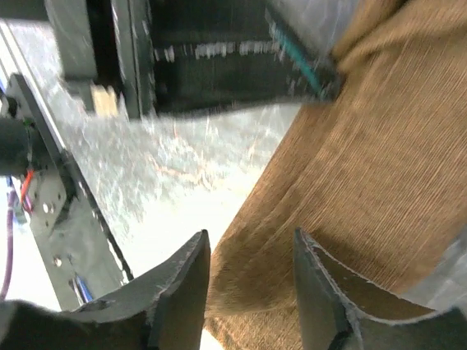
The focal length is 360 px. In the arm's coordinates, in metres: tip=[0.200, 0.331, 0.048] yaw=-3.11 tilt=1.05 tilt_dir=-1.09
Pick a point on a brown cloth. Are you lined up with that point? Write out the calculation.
Brown cloth: at (463, 69)
Where the gripper would land if it went straight down: (275, 234)
Error right in the image: about 0.075 m
Error up in the image: about 0.062 m
Image right, in the arm's axes = (cos(yaw), sin(yaw)) = (cos(-3.11), sin(-3.11)) = (-1.000, -0.032)
Image up, in the arm's axes = (-sin(yaw), cos(yaw)) = (0.032, -1.000)
Move = error right * image right + error up * image up = 0.075 * (-1.000, -0.032) + 0.062 * (0.032, -1.000) = (-0.073, -0.064) m
Target = tip + move = (0.200, 0.331) + (-0.073, -0.064) = (0.127, 0.267) m
Distance to move = sqrt((-0.073)^2 + (-0.064)^2) = 0.097 m
Lined up (within 0.02 m)? 0.097 >= 0.02, so no
